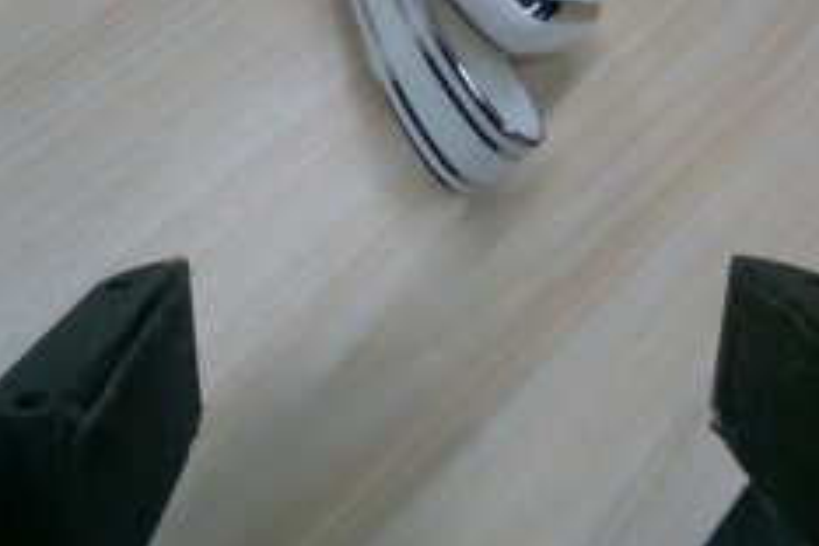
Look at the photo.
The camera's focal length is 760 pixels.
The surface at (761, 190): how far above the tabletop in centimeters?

0.0

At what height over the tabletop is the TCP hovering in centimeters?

2.7

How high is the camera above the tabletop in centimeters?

13.1

